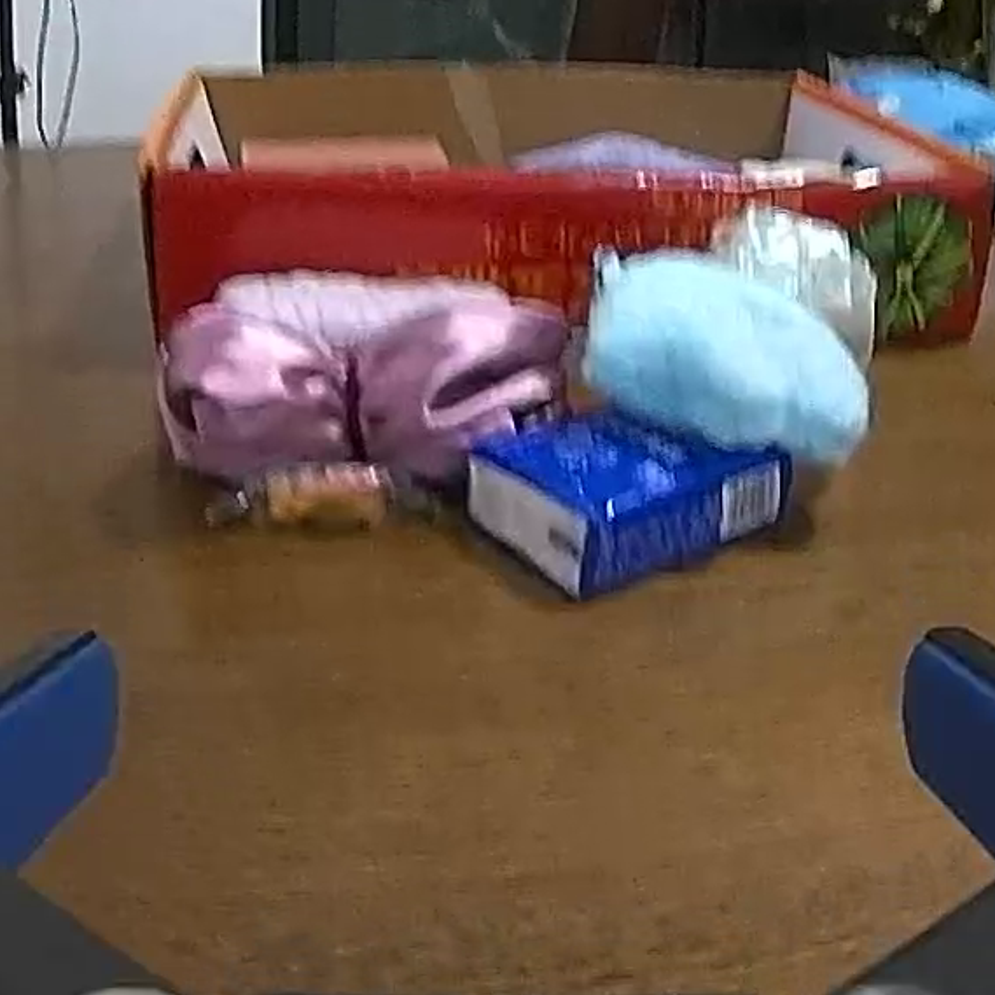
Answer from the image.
Could the gripper sweep through the whole left half of the photo and hit the light blue fluffy ball @ (721, 361)? No.
Which way should the light blue fluffy ball @ (721, 361) slide to reach the nearer side edge of the photo, right or left? Right.
